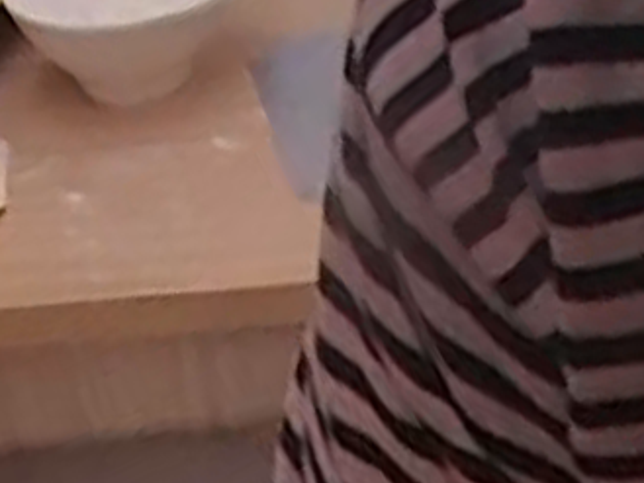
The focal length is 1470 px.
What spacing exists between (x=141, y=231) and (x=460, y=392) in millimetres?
451

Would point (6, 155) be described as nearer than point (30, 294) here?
No

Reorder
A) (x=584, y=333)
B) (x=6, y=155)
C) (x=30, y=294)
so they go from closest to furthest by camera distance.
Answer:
(x=584, y=333) < (x=30, y=294) < (x=6, y=155)

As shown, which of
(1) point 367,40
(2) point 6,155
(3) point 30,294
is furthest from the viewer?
(2) point 6,155

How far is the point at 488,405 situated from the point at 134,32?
1.707 ft

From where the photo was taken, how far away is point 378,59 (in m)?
0.283

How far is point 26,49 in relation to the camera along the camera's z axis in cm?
82.2

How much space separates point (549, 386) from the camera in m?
0.279

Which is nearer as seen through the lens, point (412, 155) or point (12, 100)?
point (412, 155)

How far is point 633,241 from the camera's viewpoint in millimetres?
252

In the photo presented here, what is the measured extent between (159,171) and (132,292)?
0.116 m

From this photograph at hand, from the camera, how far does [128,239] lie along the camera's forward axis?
71.5cm

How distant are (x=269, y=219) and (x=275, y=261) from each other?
0.097ft

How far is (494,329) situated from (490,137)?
0.125ft

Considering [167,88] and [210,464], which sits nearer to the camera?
[210,464]

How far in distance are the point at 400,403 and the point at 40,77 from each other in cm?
55.3

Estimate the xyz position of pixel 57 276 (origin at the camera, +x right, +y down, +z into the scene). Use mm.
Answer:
(-122, 16, 678)

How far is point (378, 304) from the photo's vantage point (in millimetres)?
298

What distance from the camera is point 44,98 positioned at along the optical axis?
2.652 feet

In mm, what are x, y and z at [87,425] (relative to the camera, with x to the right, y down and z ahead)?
(-114, 90, 715)

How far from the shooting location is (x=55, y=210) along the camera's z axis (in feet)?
2.389

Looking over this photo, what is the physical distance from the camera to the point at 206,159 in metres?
0.774

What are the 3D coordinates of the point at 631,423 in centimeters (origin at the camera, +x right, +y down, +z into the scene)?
(5.4, 3.2, 26.3)
